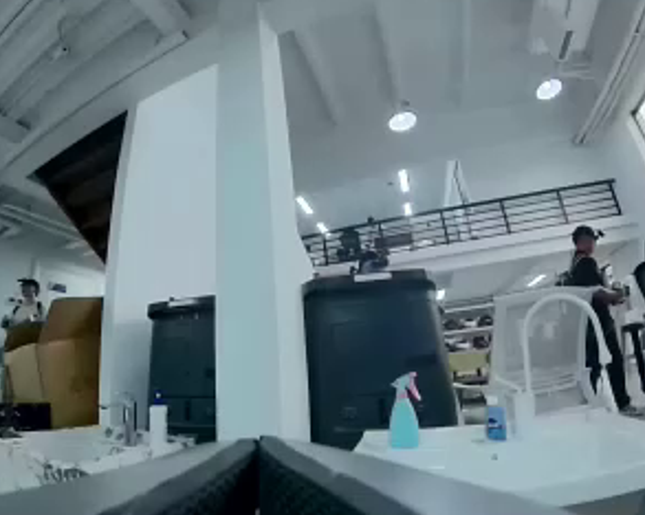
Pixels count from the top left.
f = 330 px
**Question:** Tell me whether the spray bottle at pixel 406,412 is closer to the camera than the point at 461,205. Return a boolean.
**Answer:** True

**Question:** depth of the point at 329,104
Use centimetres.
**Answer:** It's about 574.0 cm away.

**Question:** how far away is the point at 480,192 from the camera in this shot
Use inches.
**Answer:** About 236.5 in from the camera.

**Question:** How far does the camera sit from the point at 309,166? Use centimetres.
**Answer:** 667.1 cm or so.

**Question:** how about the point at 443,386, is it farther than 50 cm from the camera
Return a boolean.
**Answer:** True

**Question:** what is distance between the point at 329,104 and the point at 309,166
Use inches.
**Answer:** I get 52.8 in.

